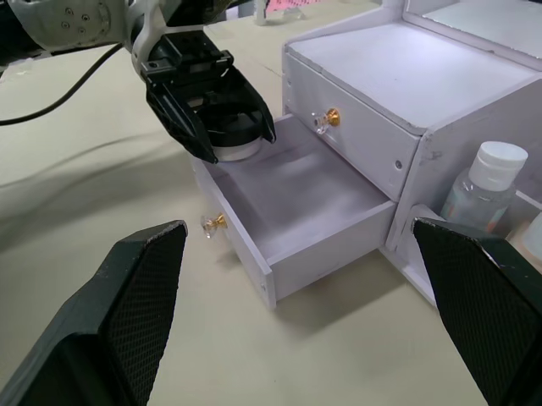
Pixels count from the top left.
Compared to the spot at pixel (x=368, y=115), how much farther from the lens is the spot at pixel (x=398, y=42)? I need it in centimeters. Answer: 6.0
Is the spot at pixel (x=232, y=122) less than 57cm from the camera? Yes or no? Answer: Yes.
checking depth order, the spot at pixel (x=526, y=344) or the spot at pixel (x=378, y=121) nearer the camera? Answer: spot at pixel (x=526, y=344)
For this image, determine the depth of the spot at pixel (x=361, y=250). I need it in centimeters. Answer: 24.6
What's the camera depth reading for the spot at pixel (x=235, y=184)? I need it in centimeters. Answer: 31.3
Roughly how far is the spot at pixel (x=232, y=122) from the spot at pixel (x=361, y=250) in the actual scene? I need it in centimeters. Answer: 13.6
How far apart, point to point, are the spot at pixel (x=378, y=121) and the spot at pixel (x=398, y=42)? I need it in centimeters. Answer: 11.2
